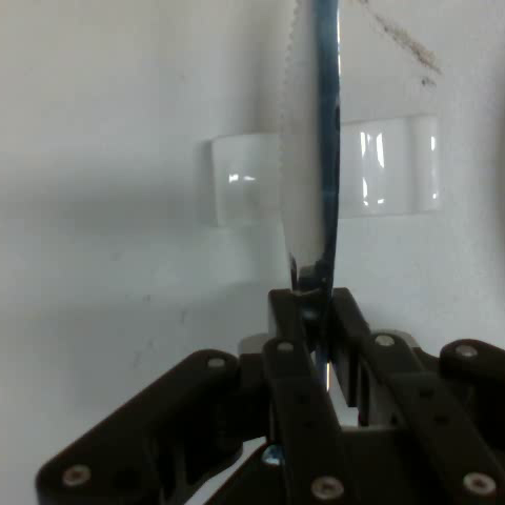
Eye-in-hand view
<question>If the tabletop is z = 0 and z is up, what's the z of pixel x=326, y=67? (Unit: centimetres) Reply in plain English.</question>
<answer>Pixel x=326, y=67 is 6.8 cm above the tabletop.</answer>
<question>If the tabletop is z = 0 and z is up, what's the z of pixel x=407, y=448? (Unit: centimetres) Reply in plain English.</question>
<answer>Relative to the tabletop, the height of pixel x=407, y=448 is 11.6 cm.</answer>
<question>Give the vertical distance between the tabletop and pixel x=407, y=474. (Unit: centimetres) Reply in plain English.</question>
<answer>Pixel x=407, y=474 is 12.3 cm above the tabletop.</answer>
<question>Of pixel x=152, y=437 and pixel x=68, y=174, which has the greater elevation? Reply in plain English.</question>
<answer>The one that's higher is pixel x=152, y=437.</answer>
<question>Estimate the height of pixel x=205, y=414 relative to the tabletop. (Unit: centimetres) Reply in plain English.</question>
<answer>Relative to the tabletop, the height of pixel x=205, y=414 is 9.9 cm.</answer>
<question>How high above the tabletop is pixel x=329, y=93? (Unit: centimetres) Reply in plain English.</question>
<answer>Pixel x=329, y=93 is 6.6 cm above the tabletop.</answer>
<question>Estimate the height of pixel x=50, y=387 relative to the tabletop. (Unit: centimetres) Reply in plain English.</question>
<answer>Pixel x=50, y=387 is 0.0 cm above the tabletop.</answer>
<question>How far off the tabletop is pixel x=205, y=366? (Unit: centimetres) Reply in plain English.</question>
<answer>Pixel x=205, y=366 is 9.2 cm above the tabletop.</answer>
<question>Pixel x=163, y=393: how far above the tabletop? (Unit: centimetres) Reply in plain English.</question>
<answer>Relative to the tabletop, the height of pixel x=163, y=393 is 10.3 cm.</answer>
